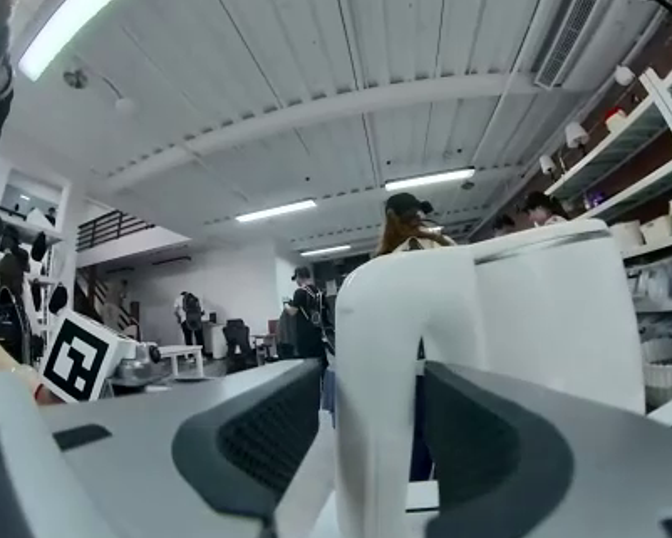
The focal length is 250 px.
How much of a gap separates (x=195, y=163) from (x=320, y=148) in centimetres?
153.8

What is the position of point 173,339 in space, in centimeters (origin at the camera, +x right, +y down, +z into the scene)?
(-377.8, 168.5, 542.7)

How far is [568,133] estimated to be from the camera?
1.461 m

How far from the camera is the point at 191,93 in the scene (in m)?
1.755

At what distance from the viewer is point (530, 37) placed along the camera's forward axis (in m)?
1.099

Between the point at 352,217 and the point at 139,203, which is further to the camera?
the point at 352,217

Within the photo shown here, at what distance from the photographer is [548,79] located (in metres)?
1.354

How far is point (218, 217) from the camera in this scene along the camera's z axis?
171.40 inches

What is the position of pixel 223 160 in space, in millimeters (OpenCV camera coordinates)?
(-1385, -1280, 2785)

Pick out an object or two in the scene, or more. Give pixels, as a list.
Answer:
- handle (382,396)

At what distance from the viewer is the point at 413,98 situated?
185.6 centimetres

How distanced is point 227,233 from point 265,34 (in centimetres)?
400.1

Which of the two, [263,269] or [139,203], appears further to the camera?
[263,269]

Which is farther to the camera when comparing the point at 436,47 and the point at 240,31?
the point at 436,47

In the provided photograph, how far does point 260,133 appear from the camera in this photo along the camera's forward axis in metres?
2.207

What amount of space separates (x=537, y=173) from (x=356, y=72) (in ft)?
10.233

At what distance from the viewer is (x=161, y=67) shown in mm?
1434

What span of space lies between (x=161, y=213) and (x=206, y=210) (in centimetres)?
80.3
